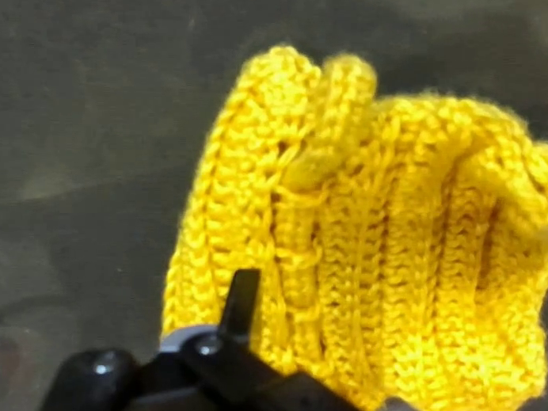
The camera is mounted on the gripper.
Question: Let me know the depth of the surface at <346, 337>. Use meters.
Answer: Roughly 0.23 m

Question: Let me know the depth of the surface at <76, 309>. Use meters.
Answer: Roughly 0.28 m

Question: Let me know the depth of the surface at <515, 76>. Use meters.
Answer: Roughly 0.23 m

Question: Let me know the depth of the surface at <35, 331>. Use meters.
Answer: Roughly 0.28 m

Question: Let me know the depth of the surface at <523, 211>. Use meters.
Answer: Roughly 0.18 m

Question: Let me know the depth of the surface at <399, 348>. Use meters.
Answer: Roughly 0.22 m

